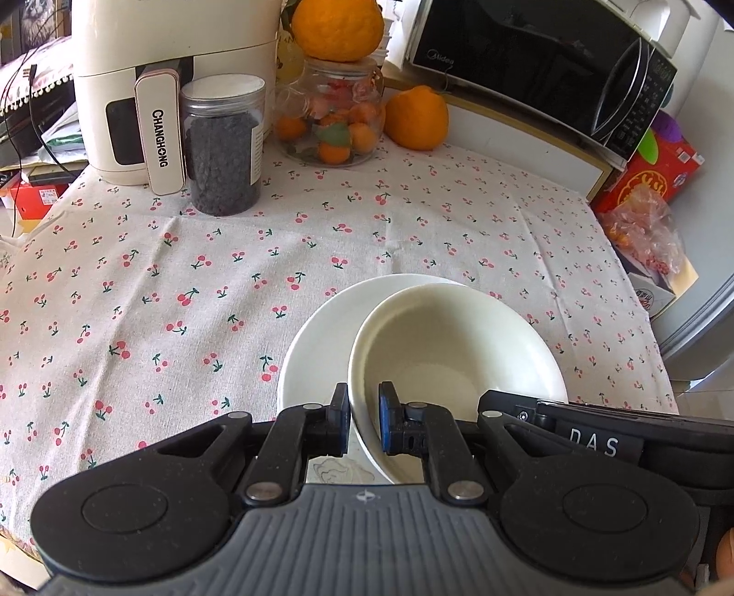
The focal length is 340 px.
What's the camera's distance to the white plate seen at (321, 339)?
a. 39.4 cm
b. 18.2 cm
b. 18.2 cm
depth from camera for the cherry-print tablecloth seen at (184, 284)
a. 23.8 cm
b. 43.0 cm
a. 23.8 cm
Seen from the camera, which is farther off, the surface at (651, 378) or the cream bowl seen at (450, 349)?
a. the cream bowl seen at (450, 349)
b. the surface at (651, 378)
b. the surface at (651, 378)
Depth to the microwave seen at (542, 60), please.
a. 23.6 cm
b. 35.0 cm
b. 35.0 cm
If you measured from the camera, how much farther would the surface at (561, 259) be than the white Changhong appliance seen at (138, 69)?
a. 37.6 cm
b. 9.9 cm
c. 19.3 cm
d. 73.3 cm
c. 19.3 cm
Need depth of the surface at (126, 236) from the camera.
a. 25.2 cm
b. 11.9 cm
a. 25.2 cm
